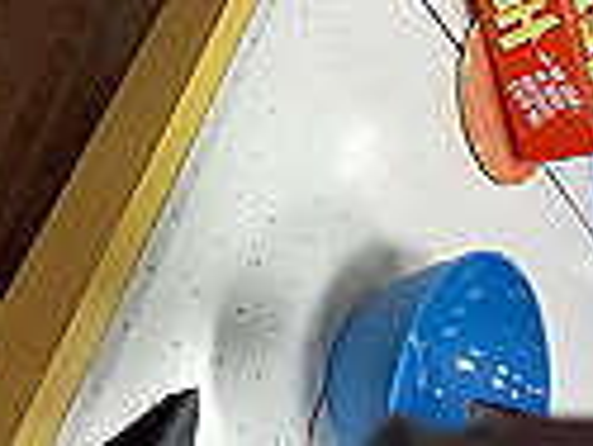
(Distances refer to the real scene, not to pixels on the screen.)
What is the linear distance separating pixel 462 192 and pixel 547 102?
3.67 inches

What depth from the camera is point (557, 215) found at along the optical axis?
470mm

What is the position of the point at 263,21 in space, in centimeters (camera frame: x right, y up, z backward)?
(-1.8, 10.6, -22.5)

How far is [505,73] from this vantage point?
0.355 meters

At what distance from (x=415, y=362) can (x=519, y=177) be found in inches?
7.82

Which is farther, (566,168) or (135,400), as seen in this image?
(566,168)

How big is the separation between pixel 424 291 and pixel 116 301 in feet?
0.440

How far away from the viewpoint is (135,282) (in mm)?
175

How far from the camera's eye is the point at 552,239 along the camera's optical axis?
18.17 inches

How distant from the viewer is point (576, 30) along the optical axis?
326 mm

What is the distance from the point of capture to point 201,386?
194 millimetres

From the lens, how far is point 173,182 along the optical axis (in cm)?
17.0

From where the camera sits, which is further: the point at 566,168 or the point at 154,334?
the point at 566,168

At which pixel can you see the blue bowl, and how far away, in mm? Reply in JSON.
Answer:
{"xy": [457, 358], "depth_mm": 293}

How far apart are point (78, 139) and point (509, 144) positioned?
807mm

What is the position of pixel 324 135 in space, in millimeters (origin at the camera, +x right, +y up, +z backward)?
(16, 51, -251)

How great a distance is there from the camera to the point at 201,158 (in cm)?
19.8

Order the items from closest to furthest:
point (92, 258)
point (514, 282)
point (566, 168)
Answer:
point (92, 258)
point (514, 282)
point (566, 168)

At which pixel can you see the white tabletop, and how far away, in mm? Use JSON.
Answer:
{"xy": [305, 177], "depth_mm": 241}
